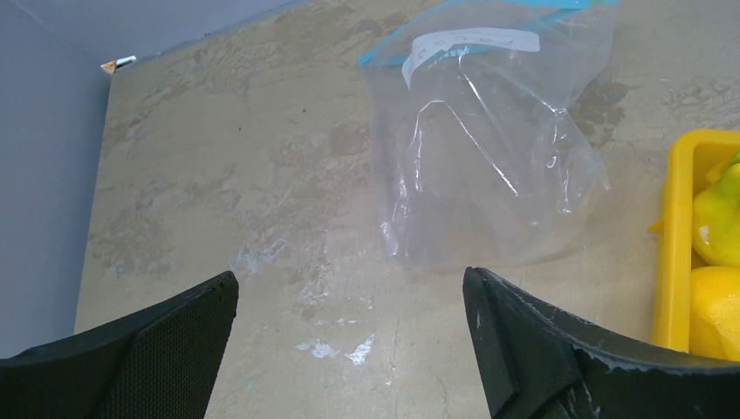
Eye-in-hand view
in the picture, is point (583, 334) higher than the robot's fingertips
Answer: No.
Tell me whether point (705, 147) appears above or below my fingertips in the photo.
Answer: Above.
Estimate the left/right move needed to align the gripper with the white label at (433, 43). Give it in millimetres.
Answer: Right by 52 mm.
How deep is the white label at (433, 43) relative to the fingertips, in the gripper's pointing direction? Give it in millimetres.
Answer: 204 mm.
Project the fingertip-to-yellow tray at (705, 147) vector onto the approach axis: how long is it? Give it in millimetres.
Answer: 124 mm.
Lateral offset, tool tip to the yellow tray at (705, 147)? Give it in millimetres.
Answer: Right by 238 mm.
